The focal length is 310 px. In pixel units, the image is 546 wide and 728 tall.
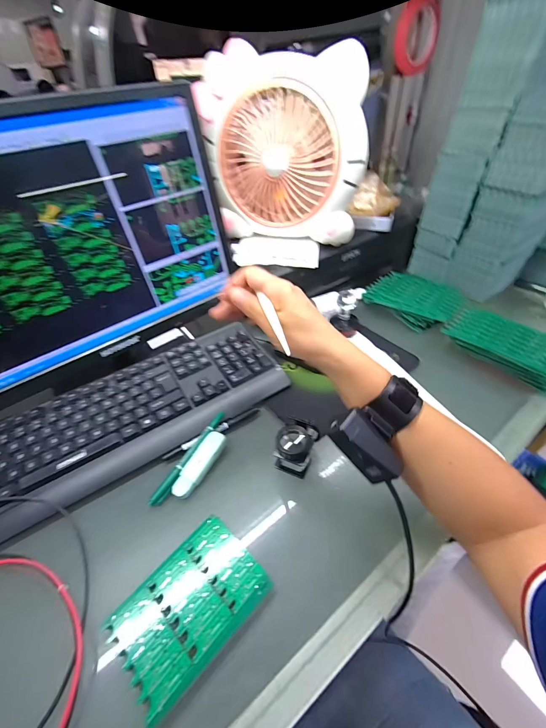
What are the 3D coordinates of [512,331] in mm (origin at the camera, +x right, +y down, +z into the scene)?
(378, -52, 493)

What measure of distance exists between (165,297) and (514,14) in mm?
625

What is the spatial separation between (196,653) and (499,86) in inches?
31.58

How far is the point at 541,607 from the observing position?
0.206 metres

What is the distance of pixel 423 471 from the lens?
277 mm

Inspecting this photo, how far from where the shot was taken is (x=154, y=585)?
0.299 m

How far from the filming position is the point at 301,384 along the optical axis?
0.483m

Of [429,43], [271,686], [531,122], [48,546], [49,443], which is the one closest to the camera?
[271,686]

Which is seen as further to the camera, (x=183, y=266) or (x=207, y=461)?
(x=183, y=266)

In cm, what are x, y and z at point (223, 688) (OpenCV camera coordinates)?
(-4.2, 27.5, 26.4)

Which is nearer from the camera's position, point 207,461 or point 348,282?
point 207,461

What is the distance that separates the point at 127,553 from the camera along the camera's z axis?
33.7cm

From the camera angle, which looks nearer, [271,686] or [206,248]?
[271,686]

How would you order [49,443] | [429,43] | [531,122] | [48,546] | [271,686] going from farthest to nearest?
[429,43]
[531,122]
[49,443]
[48,546]
[271,686]

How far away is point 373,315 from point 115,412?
500 millimetres

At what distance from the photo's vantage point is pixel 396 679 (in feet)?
1.313

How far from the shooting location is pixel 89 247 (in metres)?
0.402

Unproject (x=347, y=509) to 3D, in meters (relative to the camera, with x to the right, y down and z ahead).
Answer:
(0.094, 0.184, 0.395)

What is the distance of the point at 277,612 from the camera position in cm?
29.8

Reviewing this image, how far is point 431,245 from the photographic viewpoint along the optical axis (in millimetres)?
663

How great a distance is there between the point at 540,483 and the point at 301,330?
3.380 ft

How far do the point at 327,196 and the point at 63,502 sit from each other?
56.4 centimetres
